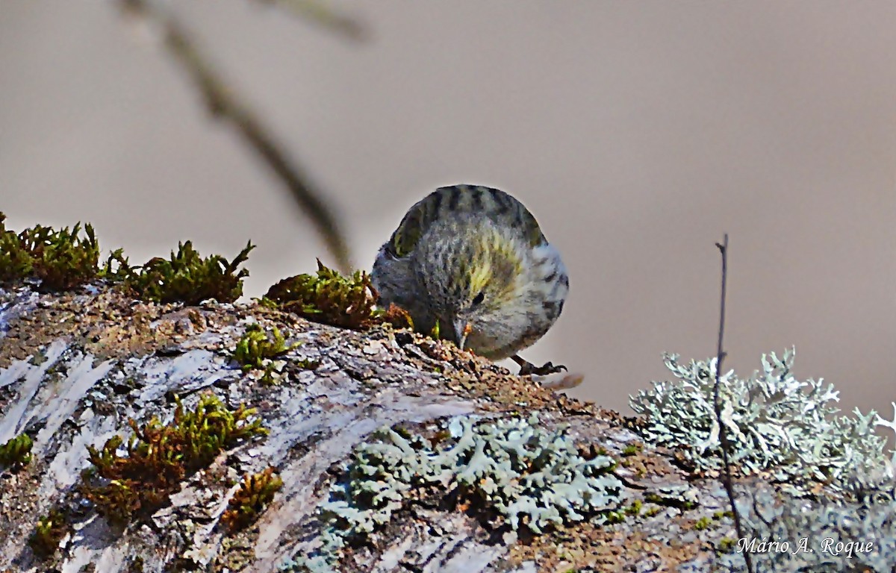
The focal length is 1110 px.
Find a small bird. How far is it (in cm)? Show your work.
Location: (475, 272)
Opposite edges: (399, 225), (564, 368)
Span in pixels = sqrt((564 - 399)**2 + (368 - 225)**2) = 218 px
True span ~ 6.0 cm
Depth = focal length * true span / span in pixels = 1110 * 6.0 / 218 = 30.6 cm
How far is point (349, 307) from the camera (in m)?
0.221
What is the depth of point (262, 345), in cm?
20.6
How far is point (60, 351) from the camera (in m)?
0.207
